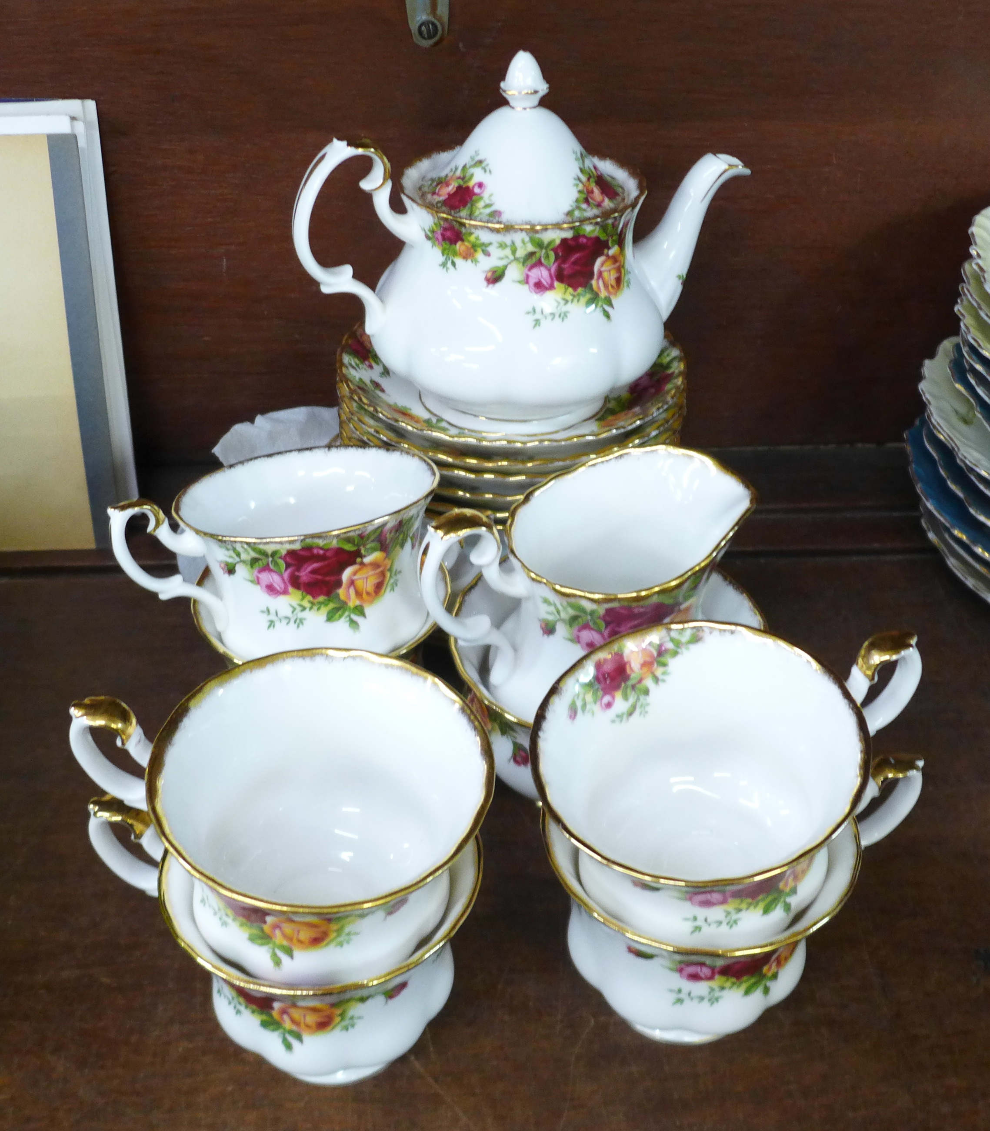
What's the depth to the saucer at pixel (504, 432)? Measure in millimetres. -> Roughly 726 millimetres from the viewpoint.
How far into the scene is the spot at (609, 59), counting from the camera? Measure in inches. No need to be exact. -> Maybe 30 inches.
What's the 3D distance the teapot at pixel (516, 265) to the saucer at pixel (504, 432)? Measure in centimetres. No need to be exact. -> approx 7 centimetres
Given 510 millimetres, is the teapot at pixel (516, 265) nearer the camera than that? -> no
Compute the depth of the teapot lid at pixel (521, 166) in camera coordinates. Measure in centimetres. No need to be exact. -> The teapot lid at pixel (521, 166) sits about 69 centimetres away.
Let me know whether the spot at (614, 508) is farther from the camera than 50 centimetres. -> yes
